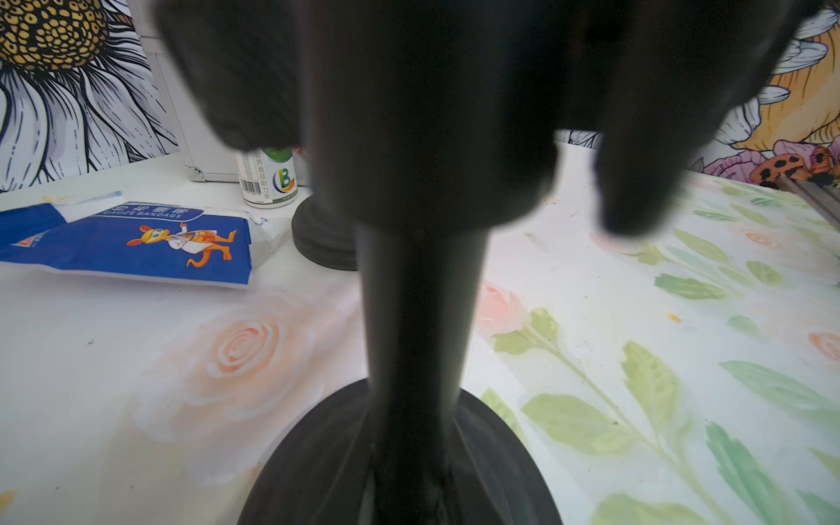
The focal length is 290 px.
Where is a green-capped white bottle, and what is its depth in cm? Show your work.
Position in the image: (268, 180)
Edge pixels: (239, 182), (295, 174)
Apparent size = √((295 − 239)² + (182 − 174)²) = 57 px
Actual size ≈ 5.0 cm
Depth = focal length × actual size ÷ apparent size = 290 × 5.0 ÷ 57 = 25.4 cm
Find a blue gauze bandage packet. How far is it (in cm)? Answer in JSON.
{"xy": [136, 241], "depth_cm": 17.9}
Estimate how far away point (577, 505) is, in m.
0.119
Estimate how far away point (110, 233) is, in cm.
18.0
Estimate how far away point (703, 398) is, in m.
0.160
